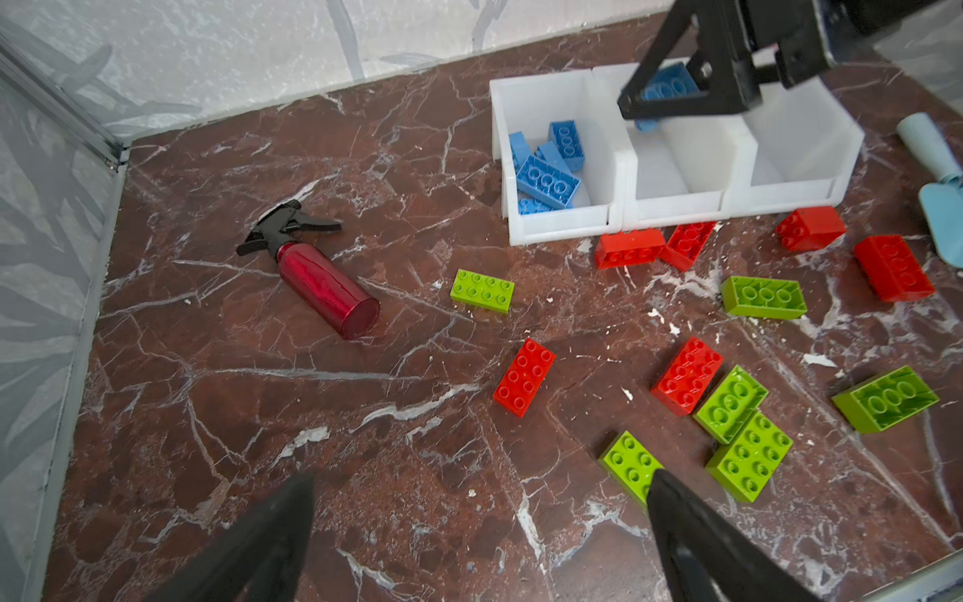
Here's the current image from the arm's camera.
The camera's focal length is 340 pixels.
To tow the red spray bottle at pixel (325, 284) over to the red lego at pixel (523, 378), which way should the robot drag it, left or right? Right
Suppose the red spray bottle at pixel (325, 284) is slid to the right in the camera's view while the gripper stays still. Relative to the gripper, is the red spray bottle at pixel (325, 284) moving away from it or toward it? Toward it
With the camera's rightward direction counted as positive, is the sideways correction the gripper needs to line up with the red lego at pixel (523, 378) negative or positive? Positive
